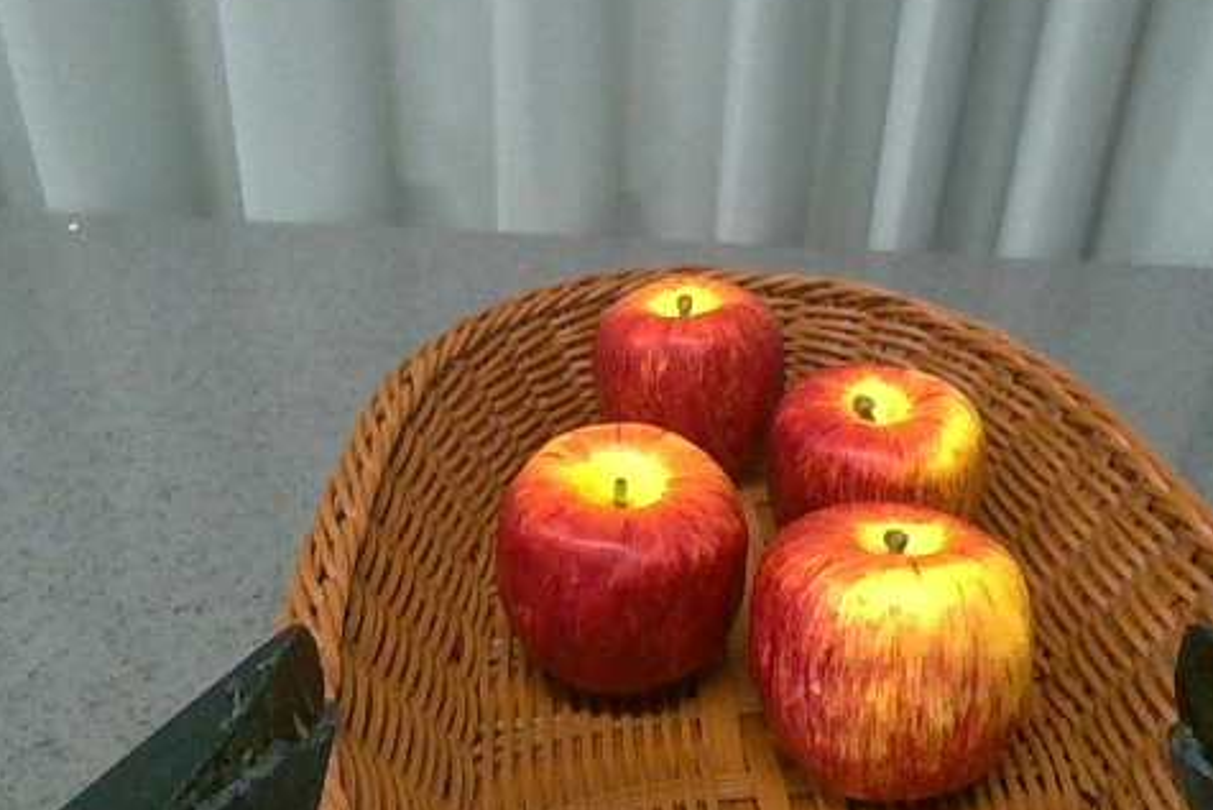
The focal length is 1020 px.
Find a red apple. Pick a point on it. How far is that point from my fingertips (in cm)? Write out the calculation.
Where the fingertips would meet: pixel (729, 641), depth: about 10.2 cm
Red apple: pixel (859, 430), depth: about 30.5 cm
Ahead = object depth - fingertip depth = 30.5 - 10.2 = 20.3 cm
Right of the fingertips: about 5.7 cm
Down from the fingertips: about -2.0 cm
Distance = sqrt(ahead^2 + right^2 + down^2) = sqrt(20.3^2 + 5.7^2 + (-2.0)^2) = 21.2 cm
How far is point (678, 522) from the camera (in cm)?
25.5
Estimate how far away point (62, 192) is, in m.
0.662
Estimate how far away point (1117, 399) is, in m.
0.485
